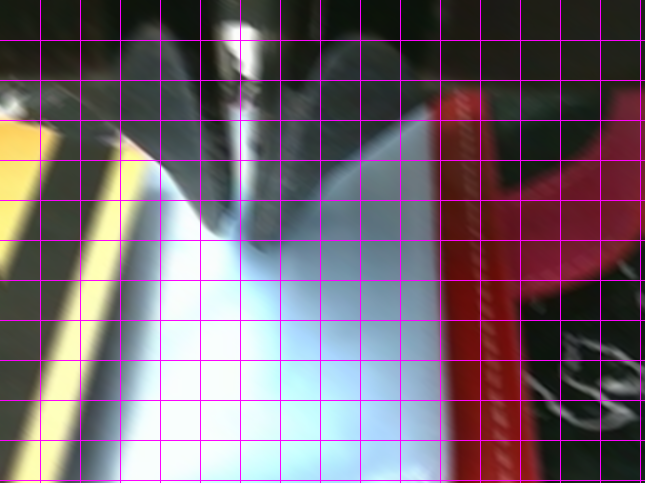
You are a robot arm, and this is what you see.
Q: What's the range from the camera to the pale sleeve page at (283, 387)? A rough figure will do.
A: 12 cm.
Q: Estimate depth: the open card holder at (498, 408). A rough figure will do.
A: 11 cm.
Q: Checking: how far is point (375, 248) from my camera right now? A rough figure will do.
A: 14 cm.
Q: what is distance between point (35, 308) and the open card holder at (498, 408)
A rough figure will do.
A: 7 cm.
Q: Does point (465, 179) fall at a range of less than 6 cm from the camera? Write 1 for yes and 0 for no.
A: 0
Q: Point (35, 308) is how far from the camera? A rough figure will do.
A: 13 cm.
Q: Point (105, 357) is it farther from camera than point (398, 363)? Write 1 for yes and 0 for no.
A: 1
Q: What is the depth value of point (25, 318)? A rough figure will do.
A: 13 cm.
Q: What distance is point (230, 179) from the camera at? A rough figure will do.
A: 14 cm.
